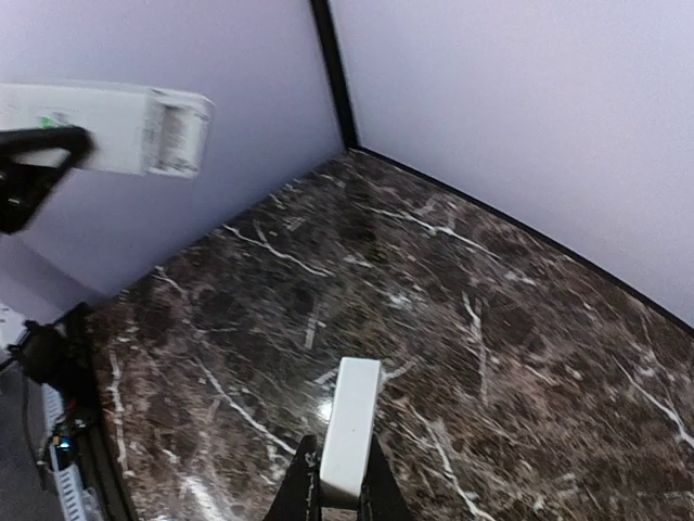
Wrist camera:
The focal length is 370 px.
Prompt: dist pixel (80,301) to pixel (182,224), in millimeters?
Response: roughly 279 mm

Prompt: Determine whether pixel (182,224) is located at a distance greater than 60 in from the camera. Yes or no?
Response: No

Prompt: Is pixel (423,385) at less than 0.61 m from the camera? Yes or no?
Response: Yes

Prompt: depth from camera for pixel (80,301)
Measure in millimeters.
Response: It's roughly 648 mm from the lens.

